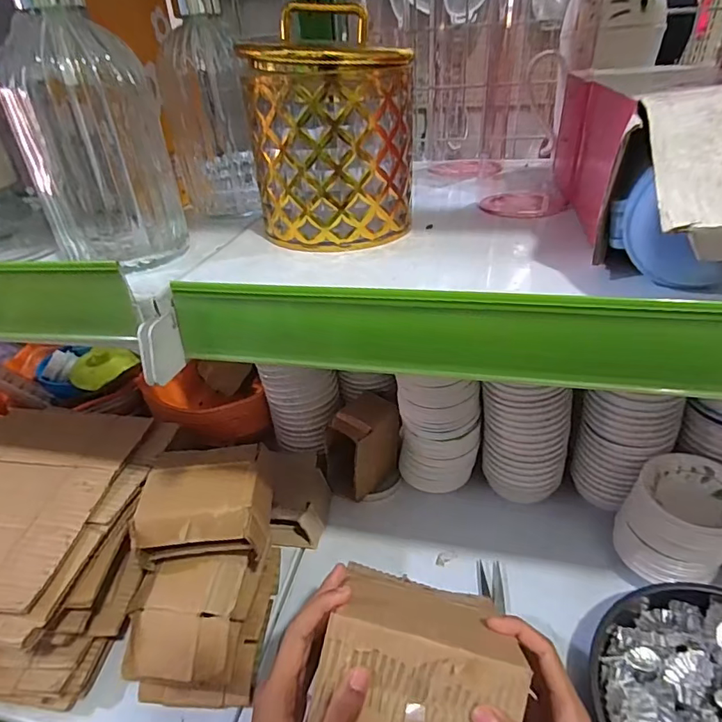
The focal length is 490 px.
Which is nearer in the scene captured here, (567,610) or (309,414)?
(567,610)

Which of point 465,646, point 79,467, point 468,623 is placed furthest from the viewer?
point 79,467

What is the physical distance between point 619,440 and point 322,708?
35.2 centimetres

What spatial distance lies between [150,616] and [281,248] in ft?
1.046

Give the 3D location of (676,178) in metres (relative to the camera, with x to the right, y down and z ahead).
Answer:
(0.121, -0.070, 0.186)

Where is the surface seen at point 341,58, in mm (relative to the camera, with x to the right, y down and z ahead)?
(-11, -166, 267)

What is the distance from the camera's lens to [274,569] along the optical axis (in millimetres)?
490

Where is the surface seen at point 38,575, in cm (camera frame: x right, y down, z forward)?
(-24.3, 16.2, 36.7)

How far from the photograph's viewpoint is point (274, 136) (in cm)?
27.3

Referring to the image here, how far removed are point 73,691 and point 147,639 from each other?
0.292ft

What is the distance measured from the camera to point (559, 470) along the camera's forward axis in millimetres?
546

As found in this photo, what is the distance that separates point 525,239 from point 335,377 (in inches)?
13.64

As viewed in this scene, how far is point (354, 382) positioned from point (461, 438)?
148 mm

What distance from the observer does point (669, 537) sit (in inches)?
16.91

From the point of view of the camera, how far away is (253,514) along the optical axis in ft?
1.346

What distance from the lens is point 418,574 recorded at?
1.647ft

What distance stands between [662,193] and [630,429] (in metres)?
0.342

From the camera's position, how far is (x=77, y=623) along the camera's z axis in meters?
0.400

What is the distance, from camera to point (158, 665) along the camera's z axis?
15.18 inches

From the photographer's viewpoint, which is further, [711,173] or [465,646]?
[465,646]

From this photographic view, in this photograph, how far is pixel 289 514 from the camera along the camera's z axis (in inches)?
21.29

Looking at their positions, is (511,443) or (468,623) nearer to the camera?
(468,623)

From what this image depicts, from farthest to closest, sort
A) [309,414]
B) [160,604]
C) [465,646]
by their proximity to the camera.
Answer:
[309,414]
[160,604]
[465,646]
